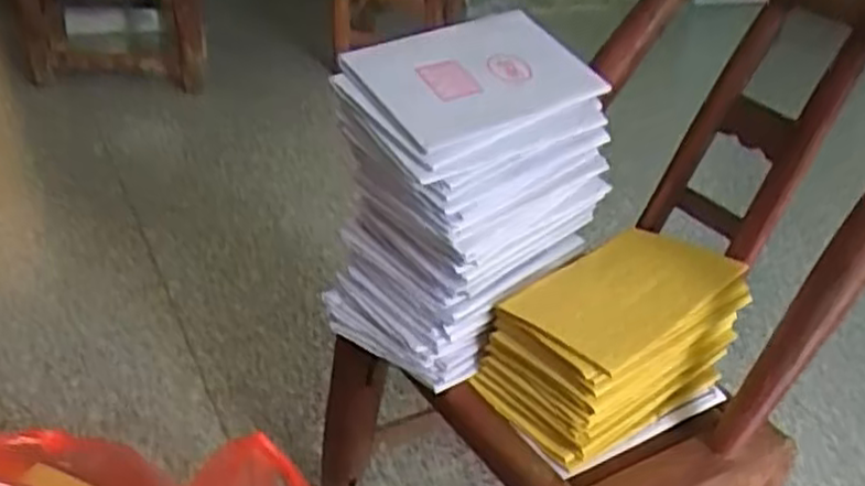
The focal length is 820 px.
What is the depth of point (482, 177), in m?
0.664
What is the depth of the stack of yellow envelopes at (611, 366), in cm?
74.5
